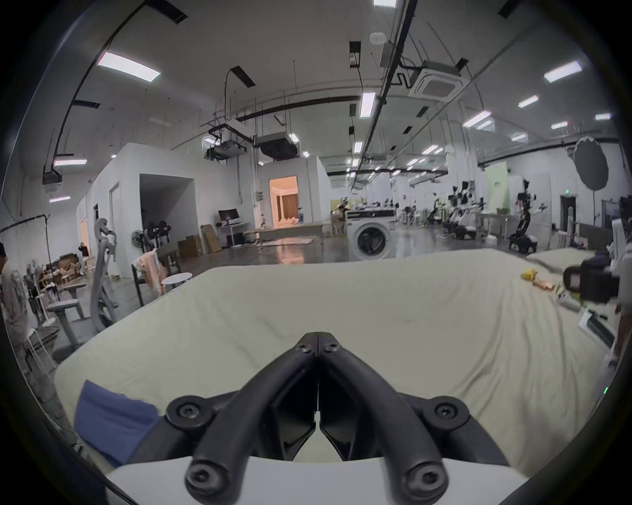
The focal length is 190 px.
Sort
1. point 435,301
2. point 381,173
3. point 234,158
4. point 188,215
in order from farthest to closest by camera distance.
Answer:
point 381,173 → point 234,158 → point 188,215 → point 435,301

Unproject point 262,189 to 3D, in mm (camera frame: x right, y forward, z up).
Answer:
(-2186, 7026, 2566)

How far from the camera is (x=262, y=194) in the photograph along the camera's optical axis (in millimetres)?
7075

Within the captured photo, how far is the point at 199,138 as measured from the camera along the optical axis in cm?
529.3

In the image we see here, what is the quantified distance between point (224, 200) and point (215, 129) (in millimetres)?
2577

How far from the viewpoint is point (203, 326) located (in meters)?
0.460

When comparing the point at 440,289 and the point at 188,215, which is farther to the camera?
the point at 188,215

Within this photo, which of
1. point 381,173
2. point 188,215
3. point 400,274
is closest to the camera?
point 400,274

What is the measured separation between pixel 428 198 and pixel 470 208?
3.723 meters

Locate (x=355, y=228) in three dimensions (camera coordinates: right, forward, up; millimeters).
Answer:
(462, 2162, 283)

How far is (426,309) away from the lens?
471mm

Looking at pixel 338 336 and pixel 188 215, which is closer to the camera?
pixel 338 336

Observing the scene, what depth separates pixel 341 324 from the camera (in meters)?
0.465

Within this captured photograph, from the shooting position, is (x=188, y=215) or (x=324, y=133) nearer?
(x=188, y=215)

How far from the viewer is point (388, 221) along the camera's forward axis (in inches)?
82.35

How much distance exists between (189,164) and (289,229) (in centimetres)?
470.0

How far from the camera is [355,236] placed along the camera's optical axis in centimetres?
218.4

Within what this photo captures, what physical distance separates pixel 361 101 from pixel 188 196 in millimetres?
5412

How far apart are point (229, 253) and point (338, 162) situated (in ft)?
21.716

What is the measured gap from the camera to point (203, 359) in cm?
32.9

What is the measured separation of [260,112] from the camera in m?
3.868

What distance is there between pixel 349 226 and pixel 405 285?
5.172 ft

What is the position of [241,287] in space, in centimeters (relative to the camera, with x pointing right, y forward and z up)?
(-32.4, 75.9, -14.9)
